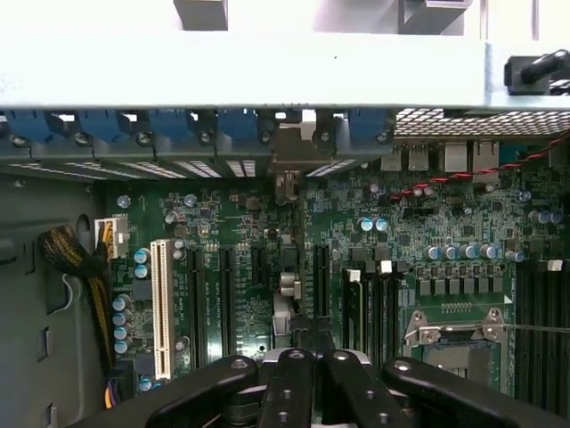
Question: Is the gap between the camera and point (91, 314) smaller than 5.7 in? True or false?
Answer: False

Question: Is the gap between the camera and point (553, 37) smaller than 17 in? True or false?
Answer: True

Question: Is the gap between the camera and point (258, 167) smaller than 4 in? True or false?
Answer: False

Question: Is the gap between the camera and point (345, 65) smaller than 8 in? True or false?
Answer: True

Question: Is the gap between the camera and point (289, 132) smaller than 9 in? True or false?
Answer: True

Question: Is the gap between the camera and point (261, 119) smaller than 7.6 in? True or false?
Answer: True

